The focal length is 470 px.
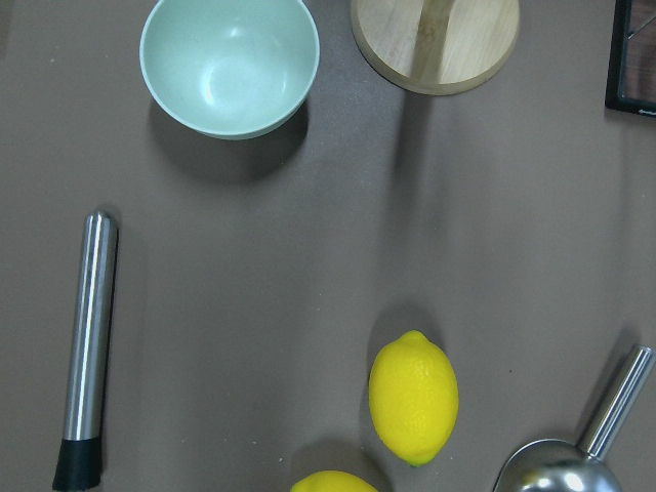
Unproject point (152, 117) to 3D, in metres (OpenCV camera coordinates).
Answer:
(-0.151, -0.108, 0.404)

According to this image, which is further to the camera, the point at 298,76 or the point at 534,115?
the point at 534,115

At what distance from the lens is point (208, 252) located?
389mm

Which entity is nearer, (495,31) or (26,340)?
(26,340)

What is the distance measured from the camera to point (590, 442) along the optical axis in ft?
1.189

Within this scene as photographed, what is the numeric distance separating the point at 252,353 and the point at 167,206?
140 mm

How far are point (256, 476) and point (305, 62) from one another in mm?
325

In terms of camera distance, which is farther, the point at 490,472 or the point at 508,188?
the point at 508,188

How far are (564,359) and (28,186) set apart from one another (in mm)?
463

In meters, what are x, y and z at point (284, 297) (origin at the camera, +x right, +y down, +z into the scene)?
(-0.036, 0.043, 0.385)

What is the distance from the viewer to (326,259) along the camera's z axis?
39.1 cm

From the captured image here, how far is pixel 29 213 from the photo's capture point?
15.32 inches

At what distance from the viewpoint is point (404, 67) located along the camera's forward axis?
15.95 inches

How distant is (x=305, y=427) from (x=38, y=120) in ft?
1.112

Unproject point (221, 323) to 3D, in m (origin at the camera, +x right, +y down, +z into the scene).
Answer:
(-0.086, 0.063, 0.381)

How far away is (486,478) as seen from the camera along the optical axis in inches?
14.59

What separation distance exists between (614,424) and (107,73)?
50.2 cm

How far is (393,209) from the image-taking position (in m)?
0.398

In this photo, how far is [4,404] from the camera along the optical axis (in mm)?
368

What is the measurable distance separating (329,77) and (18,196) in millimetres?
279

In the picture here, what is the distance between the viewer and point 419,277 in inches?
15.39
